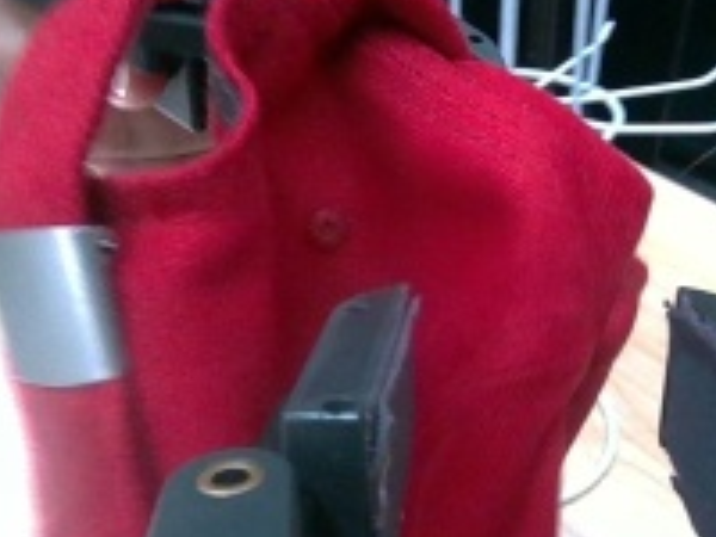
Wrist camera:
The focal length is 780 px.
distance camera to pixel 298,5 = 140 millimetres
farther from lens, pixel 671,116 or pixel 502,370 = pixel 671,116
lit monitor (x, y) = not in frame
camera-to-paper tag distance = no paper tag visible
silver tag in view = yes
